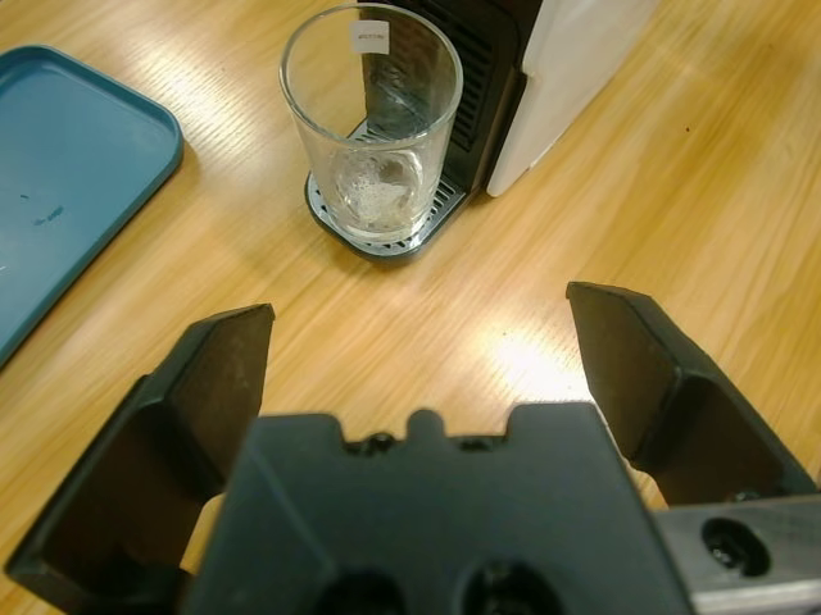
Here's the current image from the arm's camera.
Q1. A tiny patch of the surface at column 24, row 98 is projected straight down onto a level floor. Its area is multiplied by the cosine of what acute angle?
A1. ~0 deg

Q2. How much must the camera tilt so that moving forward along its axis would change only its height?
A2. ~19 deg

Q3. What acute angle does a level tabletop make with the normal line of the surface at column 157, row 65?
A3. ~90 deg

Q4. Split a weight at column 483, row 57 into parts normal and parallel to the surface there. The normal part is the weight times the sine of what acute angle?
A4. ~2 deg

